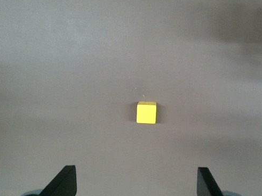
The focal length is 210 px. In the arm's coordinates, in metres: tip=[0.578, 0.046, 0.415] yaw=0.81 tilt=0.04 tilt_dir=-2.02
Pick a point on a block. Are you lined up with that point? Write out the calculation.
Block: at (146, 112)
Spot straight below the gripper: (152, 99)
Error right in the picture ≈ -0.014 m
Error up in the picture ≈ -0.027 m
Picture right, in the arm's axes = (cos(yaw), sin(yaw)) = (cos(0.81), sin(0.81)) = (0.689, 0.724)
Picture up, in the arm's axes = (-sin(yaw), cos(yaw)) = (-0.724, 0.689)
Move = error right · picture right + error up · picture up = -0.014 · (0.689, 0.724) + (-0.027) · (-0.724, 0.689) = (0.010, -0.029) m
Goal = tip + move = (0.578, 0.046) + (0.010, -0.029) = (0.588, 0.017) m
Distance to move = √(0.010² + (-0.029)²) = 0.031 m
Lined up (within 0.02 m)? 0.031 ≥ 0.02, so no
